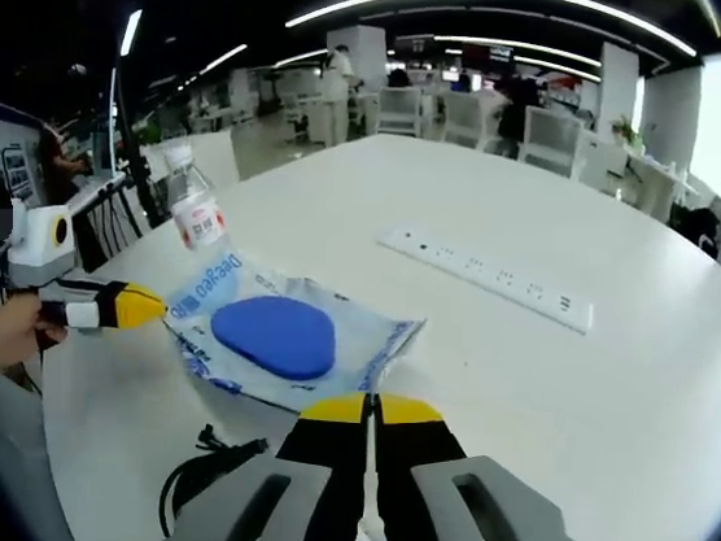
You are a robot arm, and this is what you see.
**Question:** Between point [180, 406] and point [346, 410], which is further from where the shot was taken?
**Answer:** Looks like point [180, 406].

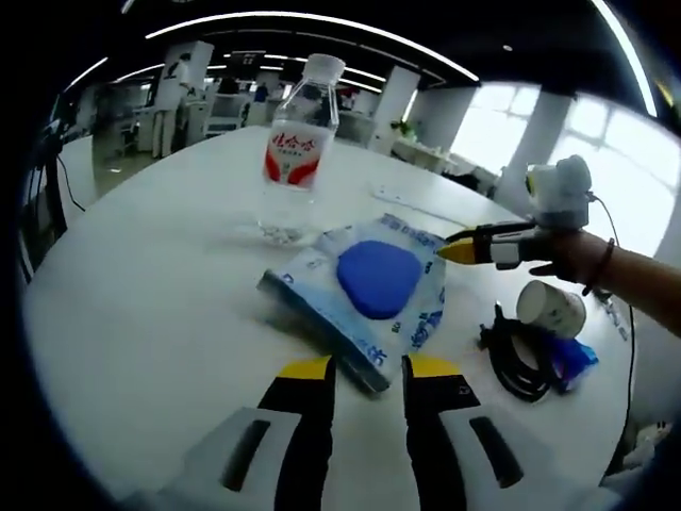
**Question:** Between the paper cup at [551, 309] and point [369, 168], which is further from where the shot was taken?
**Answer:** Looks like point [369, 168].

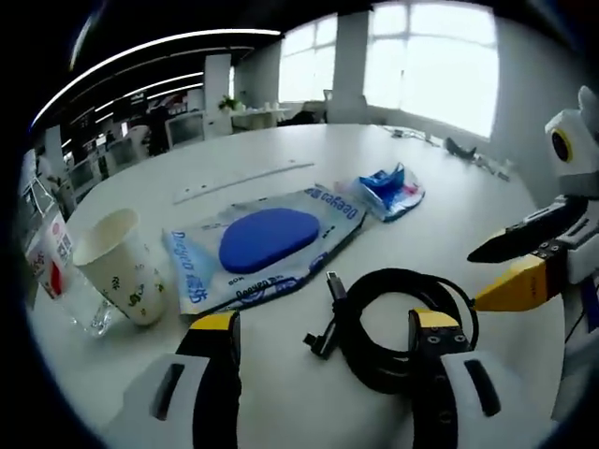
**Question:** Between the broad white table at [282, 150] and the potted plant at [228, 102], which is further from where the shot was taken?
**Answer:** Looks like the potted plant.

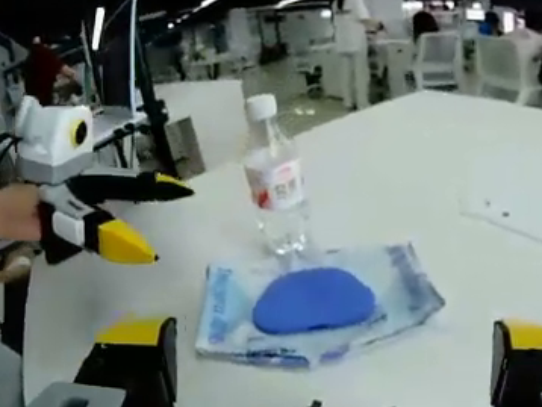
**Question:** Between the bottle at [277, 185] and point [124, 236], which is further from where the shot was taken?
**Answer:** Looks like the bottle at [277, 185].

